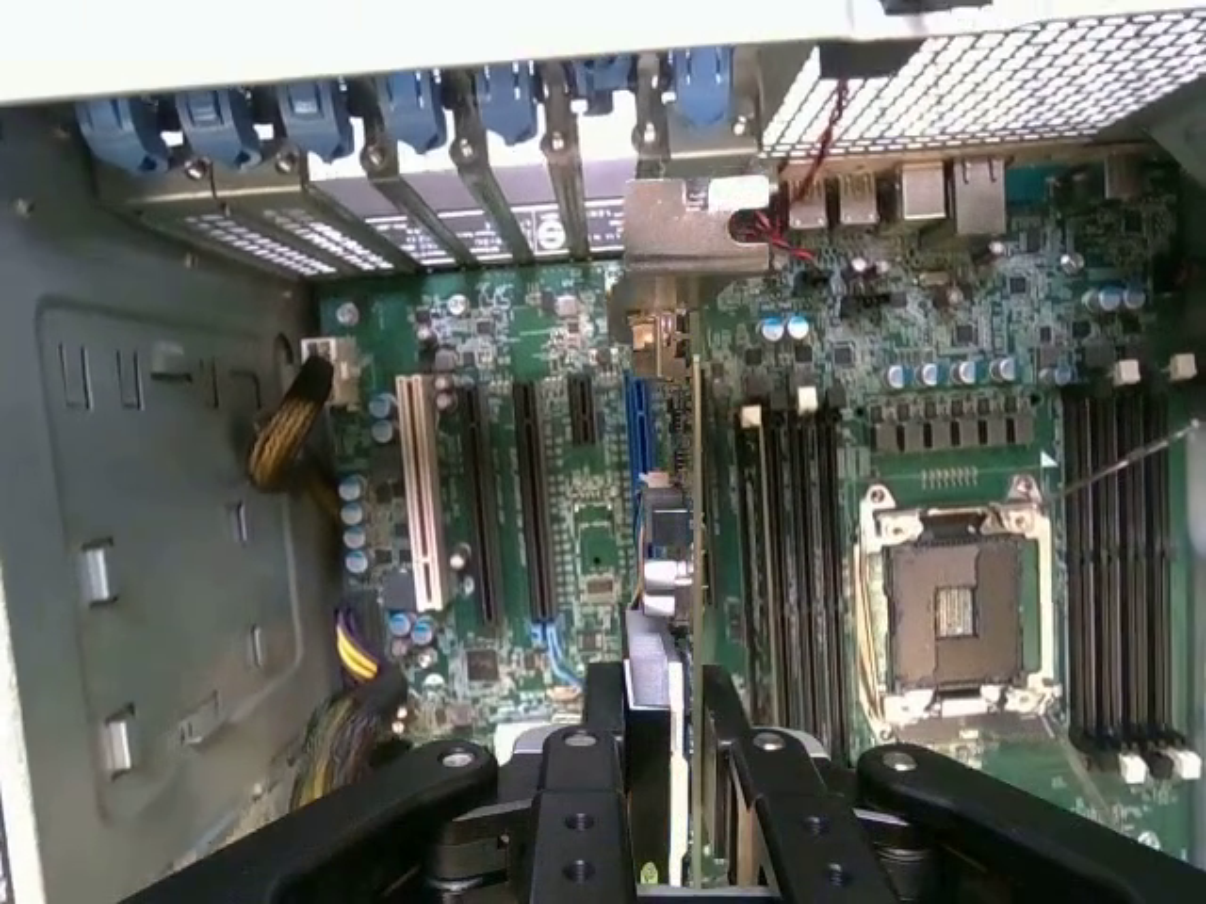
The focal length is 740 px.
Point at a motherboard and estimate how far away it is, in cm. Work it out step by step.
Position in the image: (931, 573)
Edge pixels: (343, 538), (1183, 508)
Span in pixels = √((1183 - 343)² + (538 - 508)²) = 841 px
True span ≈ 31.6 cm
Distance from the camera = focal length × true span / span in pixels = 740 × 31.6 / 841 = 27.8 cm
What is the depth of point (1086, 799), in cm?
28.7
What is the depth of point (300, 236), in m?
0.208
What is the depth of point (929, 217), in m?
0.244
